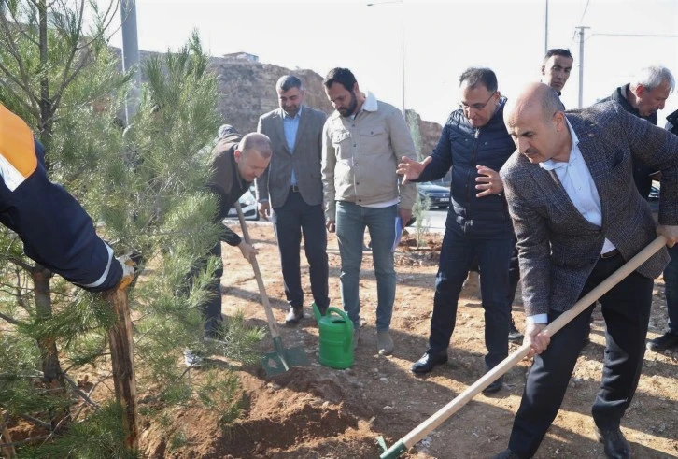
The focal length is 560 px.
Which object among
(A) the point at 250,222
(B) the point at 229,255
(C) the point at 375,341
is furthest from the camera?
(A) the point at 250,222

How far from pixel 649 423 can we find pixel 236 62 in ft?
81.6

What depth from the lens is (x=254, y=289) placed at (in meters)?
5.57

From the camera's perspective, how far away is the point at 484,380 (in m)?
2.33

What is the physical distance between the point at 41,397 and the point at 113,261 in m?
0.75

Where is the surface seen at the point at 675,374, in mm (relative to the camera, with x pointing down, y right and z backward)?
(859, 1998, -3311)

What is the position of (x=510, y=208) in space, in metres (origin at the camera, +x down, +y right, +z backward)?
(-0.09, 0.73, -2.38)

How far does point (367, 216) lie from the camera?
3.74 m

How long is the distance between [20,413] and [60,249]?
0.88m

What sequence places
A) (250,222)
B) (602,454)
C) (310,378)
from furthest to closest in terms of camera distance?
(250,222) → (310,378) → (602,454)

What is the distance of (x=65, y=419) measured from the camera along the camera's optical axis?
2.25m

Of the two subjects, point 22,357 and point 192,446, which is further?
point 192,446

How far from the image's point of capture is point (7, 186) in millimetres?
1386

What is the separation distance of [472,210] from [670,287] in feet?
5.18

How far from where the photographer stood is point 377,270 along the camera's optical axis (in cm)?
377

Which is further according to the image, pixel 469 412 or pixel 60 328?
pixel 469 412

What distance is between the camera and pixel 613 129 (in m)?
2.24

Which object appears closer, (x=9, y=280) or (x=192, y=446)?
(x=9, y=280)

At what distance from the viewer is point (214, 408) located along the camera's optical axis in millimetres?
2562

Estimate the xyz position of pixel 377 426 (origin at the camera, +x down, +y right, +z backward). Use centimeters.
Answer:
(100, 20, -283)

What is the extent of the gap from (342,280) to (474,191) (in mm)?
1185

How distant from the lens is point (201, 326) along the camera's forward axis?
8.19 feet

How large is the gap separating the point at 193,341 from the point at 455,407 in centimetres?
115
